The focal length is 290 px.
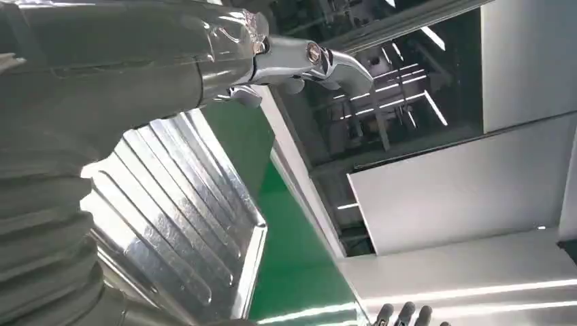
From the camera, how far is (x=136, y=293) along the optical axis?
243mm

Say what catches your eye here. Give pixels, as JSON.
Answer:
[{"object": "tray", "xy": [177, 225]}]
